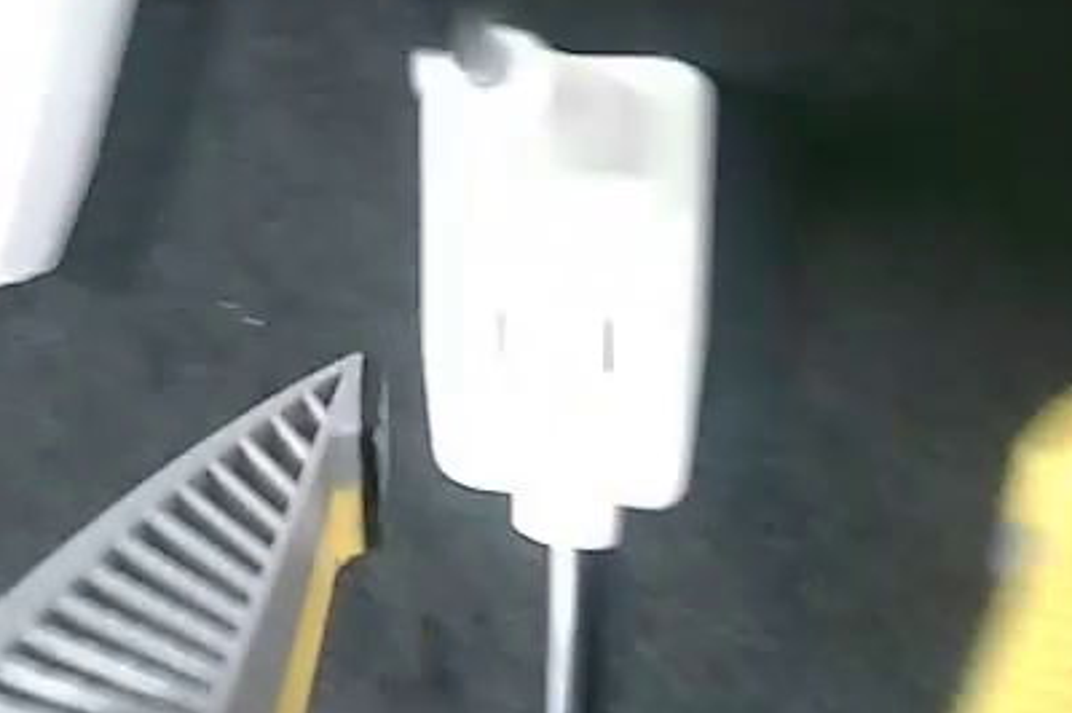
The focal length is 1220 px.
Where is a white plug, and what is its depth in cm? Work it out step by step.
Position in the image: (564, 282)
Edge pixels: (562, 54), (562, 545)
Size in pixels = 545 - 54 = 491 px
Real size ≈ 5.8 cm
Distance = focal length × real size / size in pixels = 1220 × 5.8 / 491 = 14.4 cm
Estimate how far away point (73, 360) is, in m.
0.178
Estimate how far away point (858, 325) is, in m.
0.146
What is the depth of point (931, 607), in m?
0.146
